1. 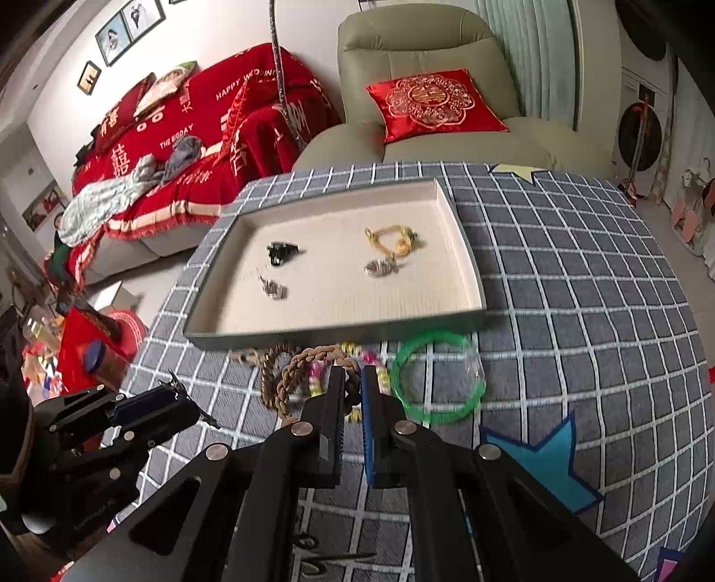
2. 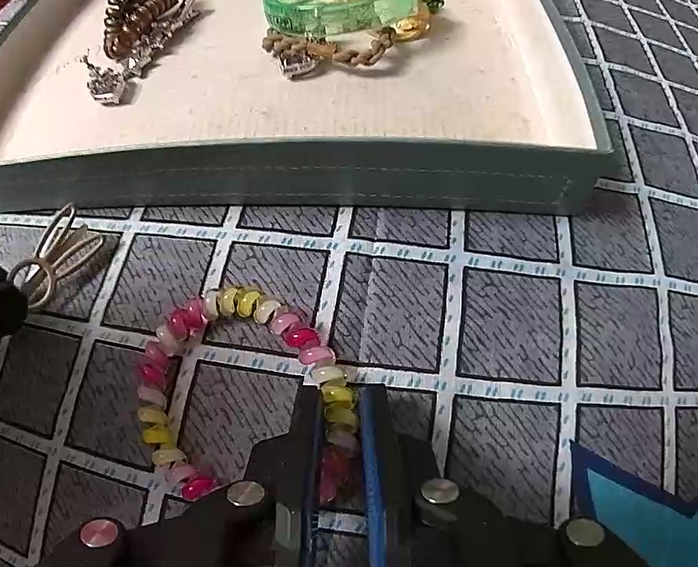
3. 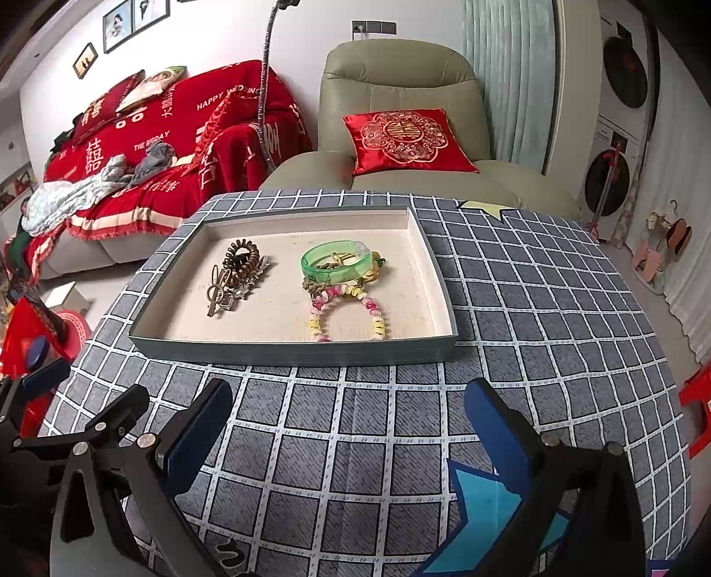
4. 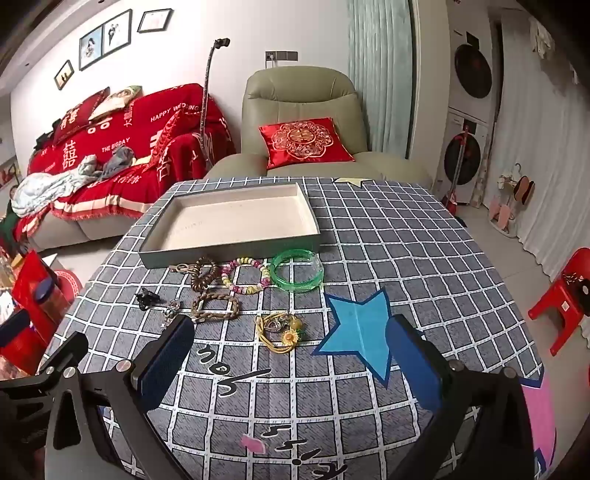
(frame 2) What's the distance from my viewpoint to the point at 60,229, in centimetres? 16.2
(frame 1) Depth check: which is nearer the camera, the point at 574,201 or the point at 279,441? point at 279,441
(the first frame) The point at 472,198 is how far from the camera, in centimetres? 33.0
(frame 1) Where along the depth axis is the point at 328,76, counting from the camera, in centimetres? 115.4
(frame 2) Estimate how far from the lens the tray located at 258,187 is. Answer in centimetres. 15.2
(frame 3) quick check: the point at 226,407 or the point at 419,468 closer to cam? point at 226,407
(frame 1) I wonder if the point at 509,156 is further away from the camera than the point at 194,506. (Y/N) Y
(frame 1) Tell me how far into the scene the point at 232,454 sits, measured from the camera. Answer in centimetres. 6.5
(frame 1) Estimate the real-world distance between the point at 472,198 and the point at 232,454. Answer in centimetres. 38.3
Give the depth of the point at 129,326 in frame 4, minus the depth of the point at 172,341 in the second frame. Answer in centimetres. 9.7
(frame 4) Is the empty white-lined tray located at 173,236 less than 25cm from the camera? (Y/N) N
